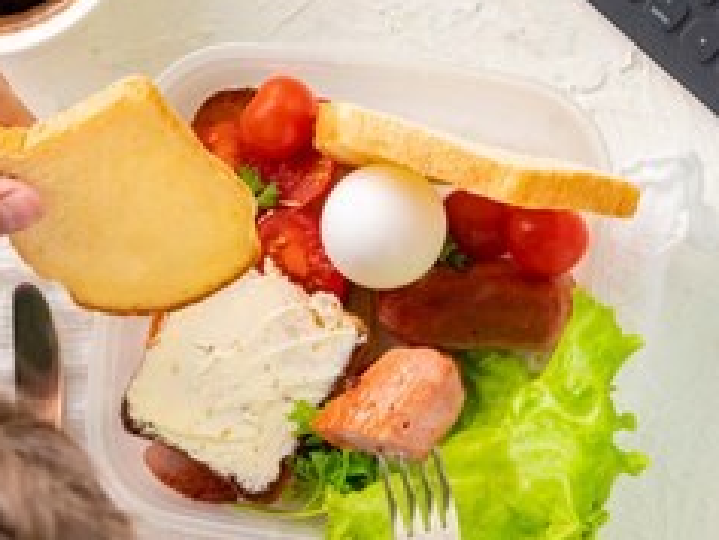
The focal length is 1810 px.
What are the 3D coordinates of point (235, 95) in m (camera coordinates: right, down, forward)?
(-0.05, -0.08, 0.80)

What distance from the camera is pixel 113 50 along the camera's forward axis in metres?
0.82

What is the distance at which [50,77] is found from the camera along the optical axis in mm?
814

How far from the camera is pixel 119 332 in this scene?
0.81m

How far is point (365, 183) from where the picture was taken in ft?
2.45

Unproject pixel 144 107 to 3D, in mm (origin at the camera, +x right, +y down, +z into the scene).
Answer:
(-82, -62, 695)

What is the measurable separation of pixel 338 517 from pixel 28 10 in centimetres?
25

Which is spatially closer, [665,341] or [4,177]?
[4,177]

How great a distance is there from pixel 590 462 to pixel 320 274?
144 millimetres

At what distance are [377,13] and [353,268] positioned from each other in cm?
13

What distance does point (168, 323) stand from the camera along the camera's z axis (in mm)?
786

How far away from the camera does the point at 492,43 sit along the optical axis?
812 millimetres

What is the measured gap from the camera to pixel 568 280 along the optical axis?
0.79 meters

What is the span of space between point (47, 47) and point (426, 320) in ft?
0.67

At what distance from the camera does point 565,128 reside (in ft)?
2.62

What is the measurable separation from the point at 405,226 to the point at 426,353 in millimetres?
55

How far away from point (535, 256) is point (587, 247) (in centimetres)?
3

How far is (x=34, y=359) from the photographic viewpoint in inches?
31.7

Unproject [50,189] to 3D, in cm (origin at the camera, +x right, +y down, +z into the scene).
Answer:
(-12, -3, 70)
